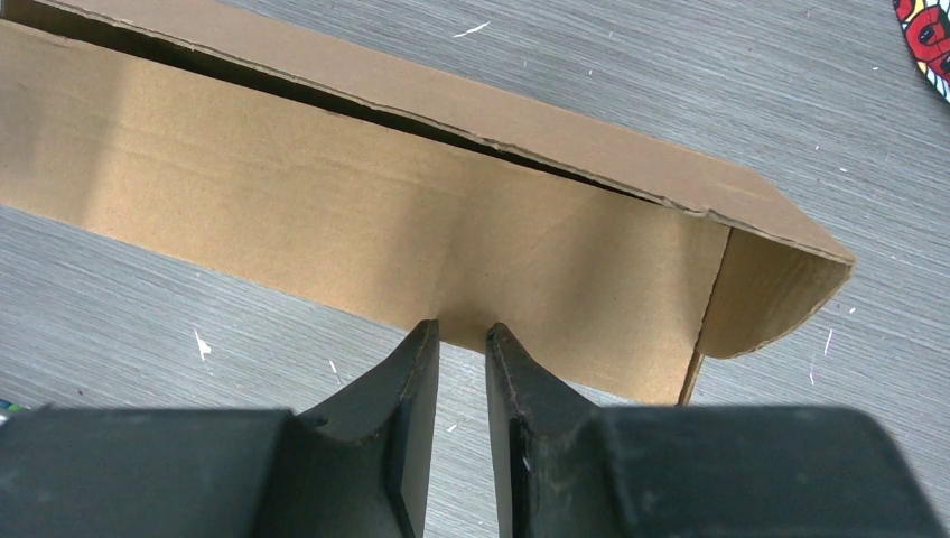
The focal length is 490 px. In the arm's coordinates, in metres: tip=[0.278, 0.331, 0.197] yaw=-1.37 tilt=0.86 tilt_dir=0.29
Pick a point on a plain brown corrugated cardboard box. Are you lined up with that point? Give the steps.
Plain brown corrugated cardboard box: at (347, 176)
Going straight down, the gripper lands at: (460, 332)
Error right in the picture ≈ -0.034 m
Error up in the picture ≈ 0.049 m
Picture right, in the arm's axes = (cos(yaw), sin(yaw)) = (cos(-1.37), sin(-1.37)) = (0.199, -0.980)
Picture up, in the arm's axes = (-sin(yaw), cos(yaw)) = (0.980, 0.199)
Move = error right · picture right + error up · picture up = -0.034 · (0.199, -0.980) + 0.049 · (0.980, 0.199) = (0.041, 0.043) m
Goal = tip + move = (0.278, 0.331) + (0.041, 0.043) = (0.319, 0.374) m
Distance to move = √(0.041² + 0.043²) = 0.059 m
Lined up (within 0.02 m)? 0.059 ≥ 0.02, so no
